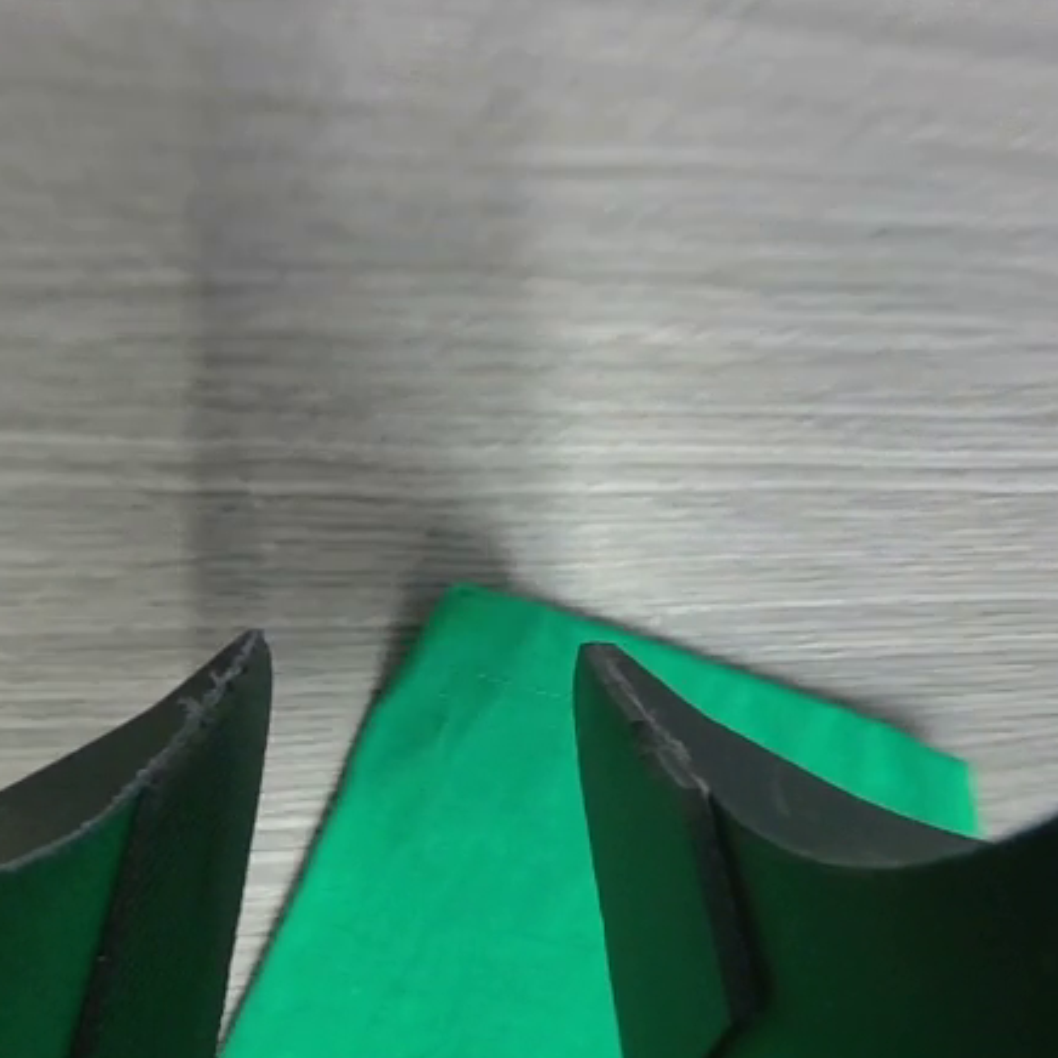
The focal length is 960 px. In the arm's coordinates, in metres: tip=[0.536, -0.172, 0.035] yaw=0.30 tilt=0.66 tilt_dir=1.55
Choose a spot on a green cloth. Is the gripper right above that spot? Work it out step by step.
Green cloth: pixel (430, 979)
Where the gripper would land: (410, 620)
Offset right in the image ≈ 0.004 m
Offset up in the image ≈ -0.075 m
Image right, in the arm's axes = (cos(yaw), sin(yaw)) = (cos(0.30), sin(0.30)) = (0.955, 0.296)
Image up, in the arm's axes = (-sin(yaw), cos(yaw)) = (-0.296, 0.955)
Move = offset right · image right + offset up · image up = 0.004 · (0.955, 0.296) + (-0.075) · (-0.296, 0.955) = (0.026, -0.070) m
Goal = tip + move = (0.536, -0.172) + (0.026, -0.070) = (0.562, -0.242) m
Length of the move = √(0.026² + (-0.070)²) = 0.075 m
Lined up (within 0.02 m)? 0.075 ≥ 0.02, so no
